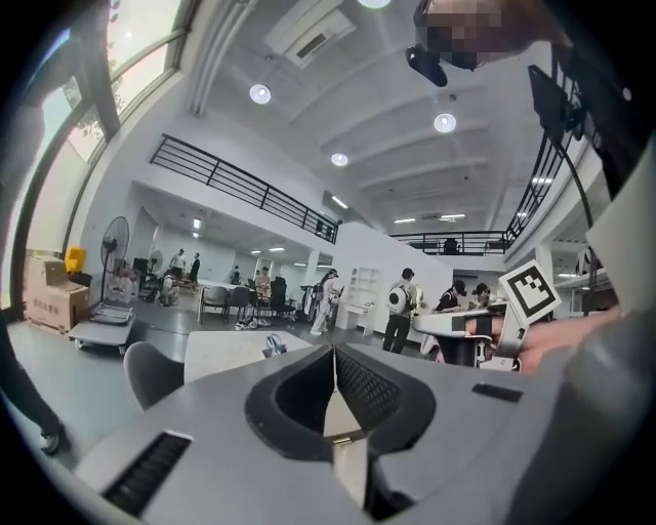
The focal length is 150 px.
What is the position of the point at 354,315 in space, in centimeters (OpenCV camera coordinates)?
(65.9, 152.0, 452.0)

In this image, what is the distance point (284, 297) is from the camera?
3.85 meters

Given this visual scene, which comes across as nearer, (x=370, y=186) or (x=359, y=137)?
(x=359, y=137)

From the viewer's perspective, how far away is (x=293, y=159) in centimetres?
452.1

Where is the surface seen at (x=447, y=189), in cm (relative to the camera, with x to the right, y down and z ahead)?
(504.6, -334.4, 545.7)

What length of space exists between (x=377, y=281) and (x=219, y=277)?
6045 millimetres

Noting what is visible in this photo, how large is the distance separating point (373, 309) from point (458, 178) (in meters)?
6.20

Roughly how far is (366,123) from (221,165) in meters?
4.39

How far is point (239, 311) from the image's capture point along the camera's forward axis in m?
3.14

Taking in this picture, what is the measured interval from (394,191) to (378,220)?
2.12 metres

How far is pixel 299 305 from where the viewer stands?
4.16 m

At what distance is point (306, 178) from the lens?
503.0cm

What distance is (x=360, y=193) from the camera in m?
7.08

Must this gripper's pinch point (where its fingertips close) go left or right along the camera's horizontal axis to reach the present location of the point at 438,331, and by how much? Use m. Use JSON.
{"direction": "right", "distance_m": 0.132}

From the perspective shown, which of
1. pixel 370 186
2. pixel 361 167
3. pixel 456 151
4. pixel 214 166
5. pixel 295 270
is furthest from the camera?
pixel 295 270

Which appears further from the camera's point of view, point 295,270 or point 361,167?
point 295,270

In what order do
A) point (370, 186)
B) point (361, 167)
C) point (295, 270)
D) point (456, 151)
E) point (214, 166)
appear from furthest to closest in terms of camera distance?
point (295, 270)
point (370, 186)
point (361, 167)
point (456, 151)
point (214, 166)

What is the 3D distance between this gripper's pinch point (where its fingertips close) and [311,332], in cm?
370.4

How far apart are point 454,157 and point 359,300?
19.917 feet

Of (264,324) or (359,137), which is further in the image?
(359,137)

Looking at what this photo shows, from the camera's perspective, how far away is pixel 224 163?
302.3 centimetres

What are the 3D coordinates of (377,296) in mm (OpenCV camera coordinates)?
(1302, 912, 4290)

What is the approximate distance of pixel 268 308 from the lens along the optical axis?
339.7cm

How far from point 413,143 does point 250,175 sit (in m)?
5.25

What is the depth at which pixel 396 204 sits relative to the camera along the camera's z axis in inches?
295.11

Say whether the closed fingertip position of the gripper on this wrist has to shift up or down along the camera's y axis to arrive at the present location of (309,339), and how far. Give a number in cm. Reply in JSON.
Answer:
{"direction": "down", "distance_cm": 147.8}

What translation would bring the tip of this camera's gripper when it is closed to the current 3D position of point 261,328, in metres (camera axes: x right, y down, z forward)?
(-1.462, 1.260, 2.789)
